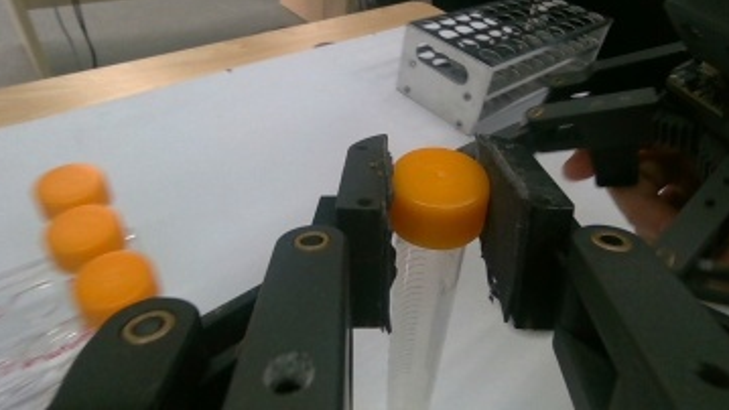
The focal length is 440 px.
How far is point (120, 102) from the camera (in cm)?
38.6
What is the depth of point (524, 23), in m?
0.46
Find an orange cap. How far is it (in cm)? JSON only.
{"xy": [439, 179], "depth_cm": 8.6}
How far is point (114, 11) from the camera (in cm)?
205.9
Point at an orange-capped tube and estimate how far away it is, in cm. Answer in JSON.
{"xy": [72, 185], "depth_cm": 14.7}
